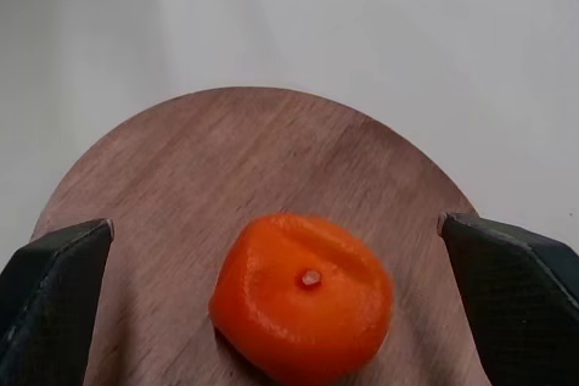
<question>How far is the fruit from where the picture was taken, in inches?</question>
<answer>4.0 inches.</answer>
<question>teleop here, will the fruit fit between the pads at 3 inches open? Reply YES or NO.</question>
<answer>YES.</answer>
